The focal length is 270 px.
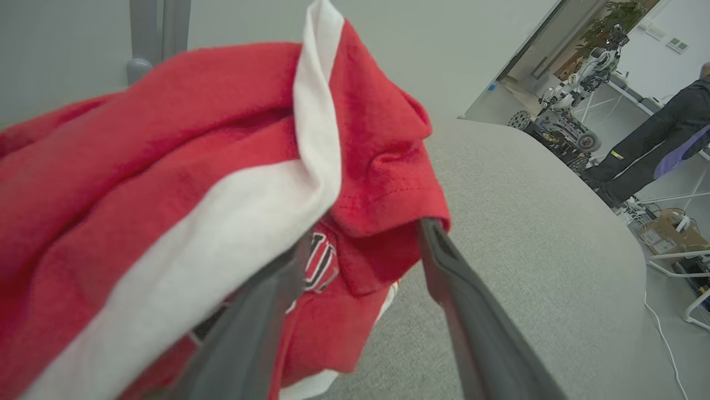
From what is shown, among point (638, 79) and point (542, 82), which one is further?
point (542, 82)

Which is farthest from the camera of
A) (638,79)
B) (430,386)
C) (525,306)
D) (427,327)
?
(638,79)

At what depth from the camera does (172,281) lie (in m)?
0.067

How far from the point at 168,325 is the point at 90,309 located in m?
0.025

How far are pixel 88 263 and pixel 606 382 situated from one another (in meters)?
0.373

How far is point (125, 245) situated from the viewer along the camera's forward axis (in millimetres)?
71

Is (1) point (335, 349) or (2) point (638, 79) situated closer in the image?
(1) point (335, 349)

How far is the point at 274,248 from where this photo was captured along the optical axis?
0.076 meters

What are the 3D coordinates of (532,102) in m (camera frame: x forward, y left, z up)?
(3.525, -2.340, 1.269)

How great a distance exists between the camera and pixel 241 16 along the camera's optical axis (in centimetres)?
45.9

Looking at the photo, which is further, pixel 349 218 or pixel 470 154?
pixel 470 154

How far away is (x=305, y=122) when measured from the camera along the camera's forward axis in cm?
8.8

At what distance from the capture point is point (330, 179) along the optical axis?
3.39 inches

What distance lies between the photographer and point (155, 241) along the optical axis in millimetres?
72

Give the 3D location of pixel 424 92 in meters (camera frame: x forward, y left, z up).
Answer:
(0.835, -0.215, 0.328)

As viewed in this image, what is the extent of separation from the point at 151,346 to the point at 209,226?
0.033 metres

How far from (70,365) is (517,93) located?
14.957ft

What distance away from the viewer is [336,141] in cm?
9.1

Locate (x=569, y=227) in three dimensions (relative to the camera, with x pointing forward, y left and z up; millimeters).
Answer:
(408, -328, -44)

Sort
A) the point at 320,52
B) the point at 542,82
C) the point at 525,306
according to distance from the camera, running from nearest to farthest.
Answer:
1. the point at 320,52
2. the point at 525,306
3. the point at 542,82

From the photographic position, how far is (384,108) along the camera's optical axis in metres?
0.104

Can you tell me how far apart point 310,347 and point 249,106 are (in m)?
0.087

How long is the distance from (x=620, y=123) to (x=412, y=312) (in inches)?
135.11
